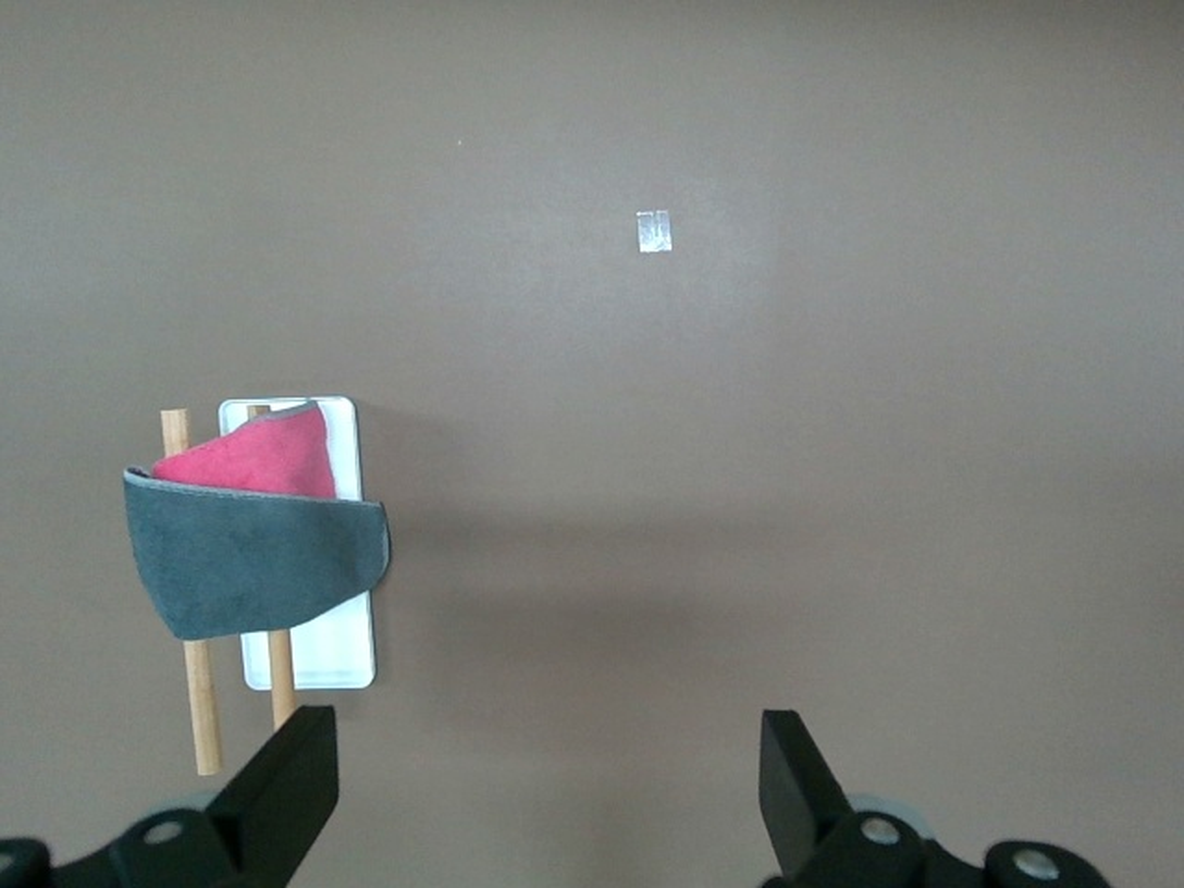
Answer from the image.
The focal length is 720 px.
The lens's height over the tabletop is 562 millimeters.
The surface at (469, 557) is 0 millimeters above the tabletop.
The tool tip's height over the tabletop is 406 millimeters.
